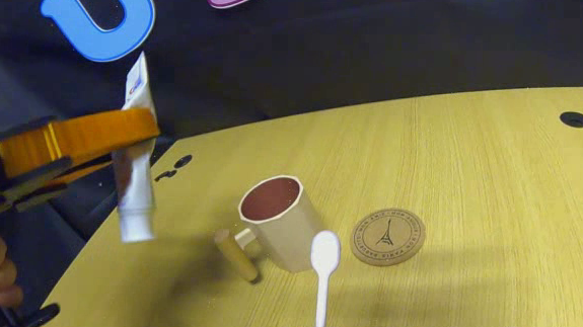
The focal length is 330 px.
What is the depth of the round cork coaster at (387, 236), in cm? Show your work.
Physical span ≈ 8.6 cm
Edge pixels: (352, 237), (424, 237)
Apparent span = 424 − 352 = 72 px
Distance = focal length × physical span ÷ apparent span = 330 × 8.6 ÷ 72 = 39.4 cm
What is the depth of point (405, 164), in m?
0.469
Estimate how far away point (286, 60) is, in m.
0.578
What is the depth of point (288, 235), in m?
0.344
